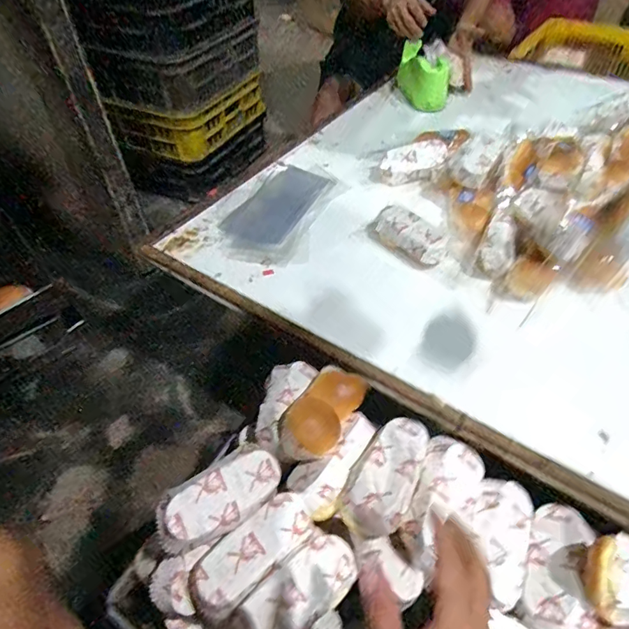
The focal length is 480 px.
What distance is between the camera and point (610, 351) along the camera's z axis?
0.685 meters

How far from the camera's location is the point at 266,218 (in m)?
0.893

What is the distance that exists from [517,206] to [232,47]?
34.78 inches

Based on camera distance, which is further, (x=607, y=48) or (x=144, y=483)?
(x=607, y=48)

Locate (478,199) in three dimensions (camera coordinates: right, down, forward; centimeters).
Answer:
(29.9, -21.1, 87.7)

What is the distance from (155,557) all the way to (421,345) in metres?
0.442

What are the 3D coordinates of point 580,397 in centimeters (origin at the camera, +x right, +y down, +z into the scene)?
(35.6, 11.0, 64.1)

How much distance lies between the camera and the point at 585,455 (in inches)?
22.96

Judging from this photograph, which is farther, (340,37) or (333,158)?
(340,37)

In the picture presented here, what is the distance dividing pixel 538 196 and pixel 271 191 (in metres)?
0.487

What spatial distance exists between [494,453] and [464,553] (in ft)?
1.040

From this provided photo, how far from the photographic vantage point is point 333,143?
1.076m

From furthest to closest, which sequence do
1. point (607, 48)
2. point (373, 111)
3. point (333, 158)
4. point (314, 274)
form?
point (607, 48), point (373, 111), point (333, 158), point (314, 274)

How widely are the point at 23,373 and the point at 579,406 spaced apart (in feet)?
2.961

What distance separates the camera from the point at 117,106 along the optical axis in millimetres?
1095

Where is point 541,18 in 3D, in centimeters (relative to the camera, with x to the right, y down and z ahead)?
(74.1, -96.6, 156.6)

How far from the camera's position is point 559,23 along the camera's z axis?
1.539 meters

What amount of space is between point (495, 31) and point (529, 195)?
0.902 meters

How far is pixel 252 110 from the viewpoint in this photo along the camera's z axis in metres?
1.421

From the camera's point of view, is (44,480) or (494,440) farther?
(44,480)

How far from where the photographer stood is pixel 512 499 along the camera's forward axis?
0.561 m

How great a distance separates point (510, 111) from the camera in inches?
48.97

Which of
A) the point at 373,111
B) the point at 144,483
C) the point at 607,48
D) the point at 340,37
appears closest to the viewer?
the point at 144,483
